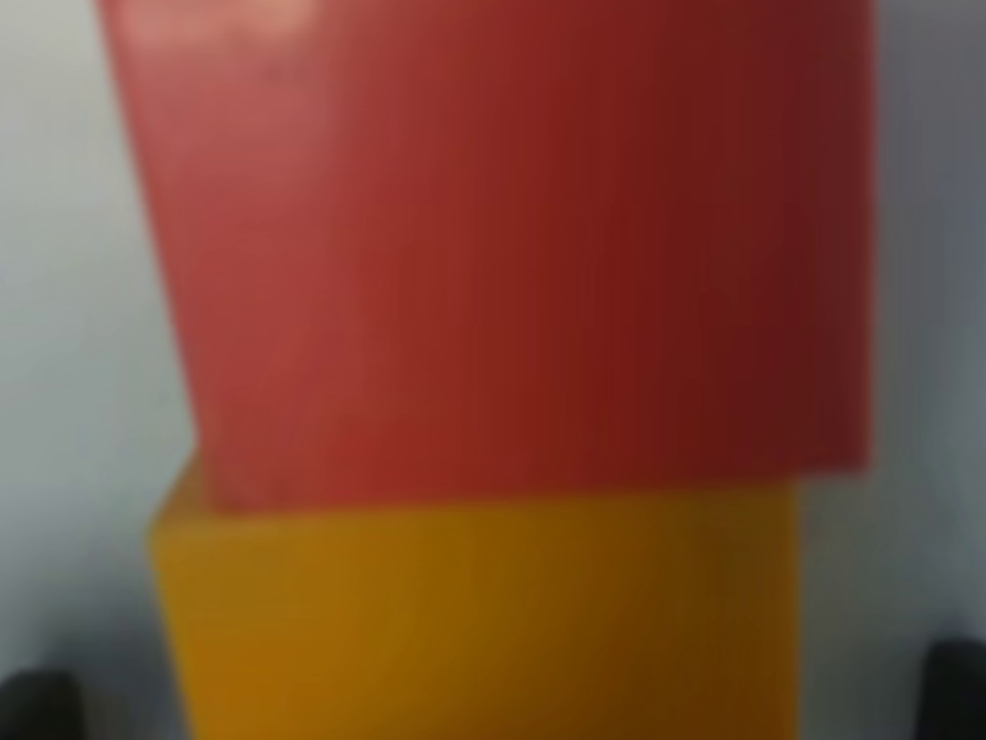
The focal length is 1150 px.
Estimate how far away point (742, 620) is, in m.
0.09
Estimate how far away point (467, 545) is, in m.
0.08
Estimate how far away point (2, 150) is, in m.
0.11
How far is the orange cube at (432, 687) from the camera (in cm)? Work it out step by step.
Real size ≈ 4.7 cm
Endpoints: (187, 692), (796, 680)
Apparent size = sqrt((796 - 187)^2 + (692 - 680)^2) = 609 px
Depth = focal length * real size / apparent size = 1150 * 4.7 / 609 = 8.9 cm
